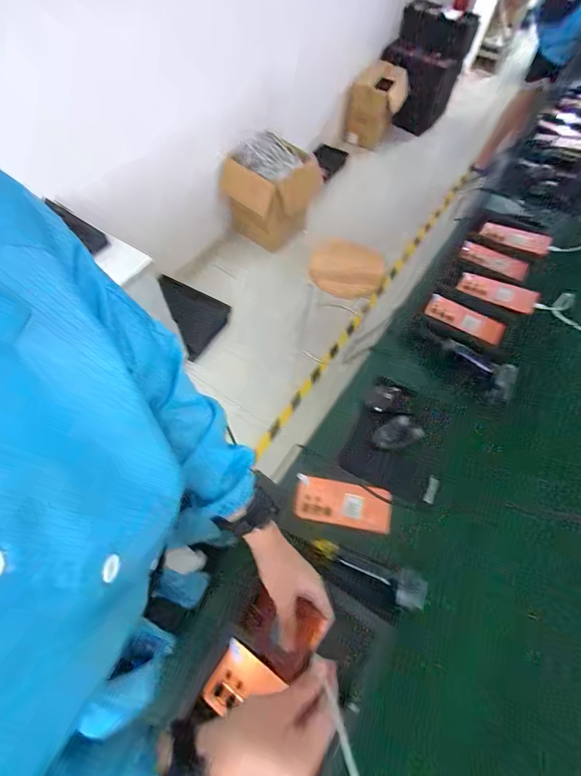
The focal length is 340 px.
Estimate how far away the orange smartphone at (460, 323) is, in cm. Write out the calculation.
Edges: (427, 303), (501, 338)
True size across the line of sight ≈ 18.6 cm
Size in pixels = sqrt((501 - 427)^2 + (338 - 303)^2) = 82 px
Distance from the camera = focal length * true size / size in pixels = 340 * 18.6 / 82 = 77.1 cm
